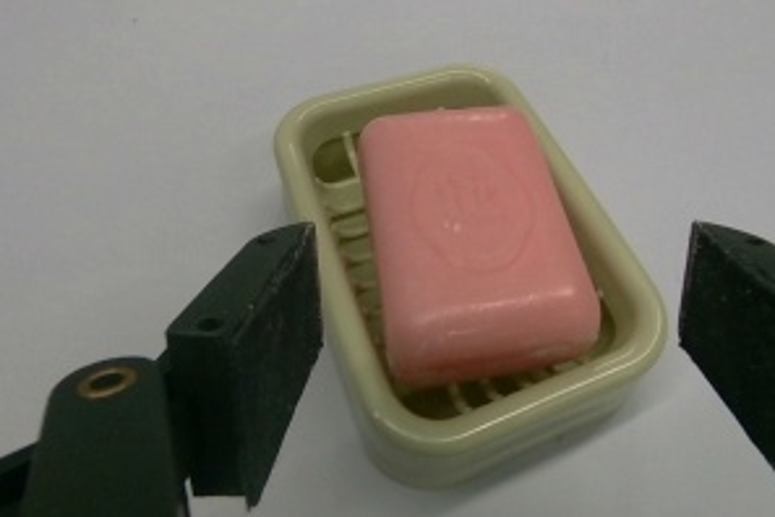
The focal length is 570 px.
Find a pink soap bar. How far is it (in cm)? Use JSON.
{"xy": [476, 233], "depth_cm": 14.3}
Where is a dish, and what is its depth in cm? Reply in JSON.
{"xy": [463, 437], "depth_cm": 13.0}
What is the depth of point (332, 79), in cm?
24.0
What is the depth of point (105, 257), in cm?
18.6
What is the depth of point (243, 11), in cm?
26.3
